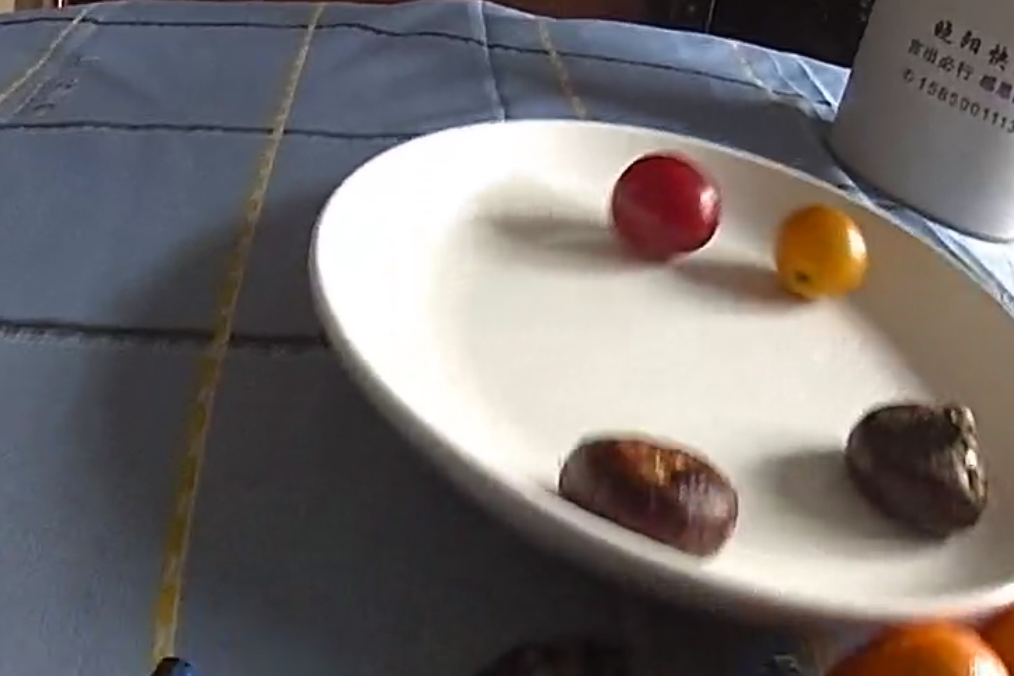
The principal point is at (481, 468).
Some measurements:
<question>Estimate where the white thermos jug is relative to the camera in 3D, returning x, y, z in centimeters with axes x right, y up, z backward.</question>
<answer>(27.2, 22.5, -36.4)</answer>
